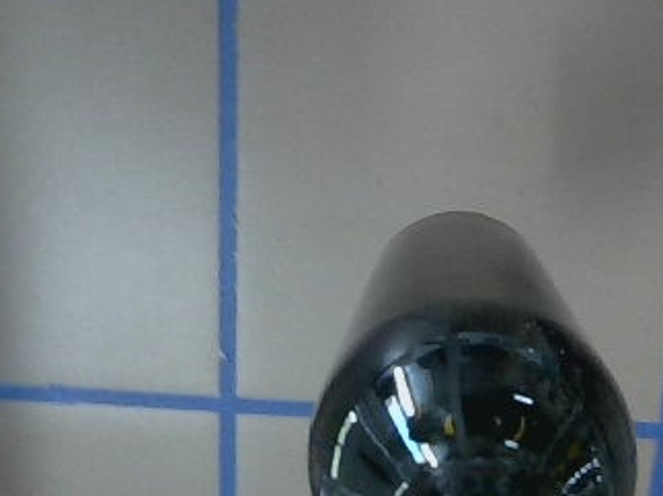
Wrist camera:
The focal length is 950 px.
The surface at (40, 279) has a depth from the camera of 21.0 inches.
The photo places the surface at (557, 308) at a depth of 8.8 inches.
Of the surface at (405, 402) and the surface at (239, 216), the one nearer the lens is the surface at (405, 402).
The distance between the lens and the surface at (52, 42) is 19.6 inches.
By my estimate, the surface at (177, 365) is 21.1 inches from the camera.
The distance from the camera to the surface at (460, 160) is 19.0 inches.
